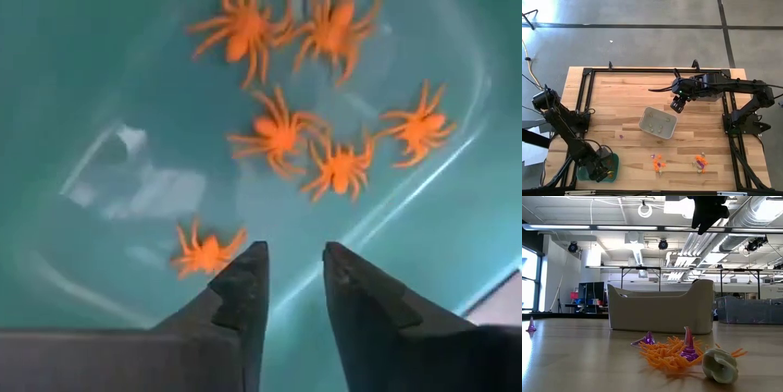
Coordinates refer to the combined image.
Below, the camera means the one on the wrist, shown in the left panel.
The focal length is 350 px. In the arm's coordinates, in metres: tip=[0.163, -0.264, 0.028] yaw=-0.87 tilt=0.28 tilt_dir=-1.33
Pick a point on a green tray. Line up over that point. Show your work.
Green tray: pixel (6, 130)
Spot straight below the gripper: (271, 207)
Gap right in the image ~ -0.081 m
Gap up in the image ~ 0.039 m
Image right, in the arm's axes = (cos(yaw), sin(yaw)) = (cos(-0.87), sin(-0.87)) = (0.645, -0.764)
Image up, in the arm's axes = (-sin(yaw), cos(yaw)) = (0.764, 0.645)
Move = gap right * image right + gap up * image up = -0.081 * (0.645, -0.764) + 0.039 * (0.764, 0.645) = (-0.022, 0.087) m
Goal = tip + move = (0.163, -0.264) + (-0.022, 0.087) = (0.141, -0.177) m
Distance to move = sqrt((-0.022)**2 + 0.087**2) = 0.090 m
Lined up already (within 0.02 m)? 0.090 >= 0.02, so no
